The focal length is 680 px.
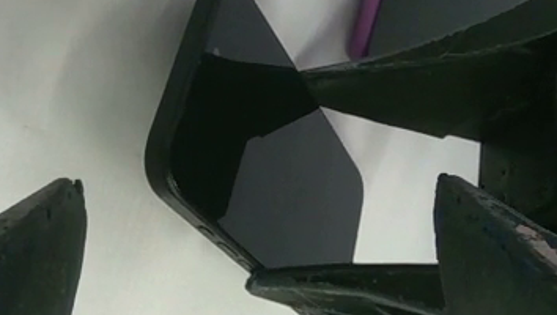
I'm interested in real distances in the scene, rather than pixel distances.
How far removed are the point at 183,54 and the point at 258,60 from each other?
3.2cm

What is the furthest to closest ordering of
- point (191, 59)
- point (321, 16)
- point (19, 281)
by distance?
point (321, 16) > point (191, 59) > point (19, 281)

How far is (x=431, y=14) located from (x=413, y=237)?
132 millimetres

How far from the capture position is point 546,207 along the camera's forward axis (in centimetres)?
21.1

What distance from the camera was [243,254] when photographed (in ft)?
0.740

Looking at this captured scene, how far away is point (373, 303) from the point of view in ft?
0.688

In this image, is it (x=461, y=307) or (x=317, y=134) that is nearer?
(x=461, y=307)

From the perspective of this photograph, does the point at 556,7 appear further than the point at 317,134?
No

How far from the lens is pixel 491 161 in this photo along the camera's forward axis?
0.251 meters

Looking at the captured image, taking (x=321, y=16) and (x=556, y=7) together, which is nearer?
(x=556, y=7)

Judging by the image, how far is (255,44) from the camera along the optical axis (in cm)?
21.6

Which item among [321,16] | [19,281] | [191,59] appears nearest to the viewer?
[19,281]

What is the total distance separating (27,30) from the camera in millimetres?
173

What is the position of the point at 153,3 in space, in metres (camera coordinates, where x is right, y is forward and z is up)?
(-0.037, 0.199, 0.046)

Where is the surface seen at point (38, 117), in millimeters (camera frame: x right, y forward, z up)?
(-65, 183, 11)

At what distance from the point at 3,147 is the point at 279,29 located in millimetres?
106

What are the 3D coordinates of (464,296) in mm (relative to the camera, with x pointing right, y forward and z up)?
(34, 127, -25)

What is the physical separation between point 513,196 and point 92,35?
146 millimetres

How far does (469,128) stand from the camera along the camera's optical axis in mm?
255

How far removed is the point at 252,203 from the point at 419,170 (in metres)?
0.156

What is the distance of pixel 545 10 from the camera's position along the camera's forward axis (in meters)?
0.203

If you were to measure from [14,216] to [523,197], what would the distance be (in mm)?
165

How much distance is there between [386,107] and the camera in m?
0.248
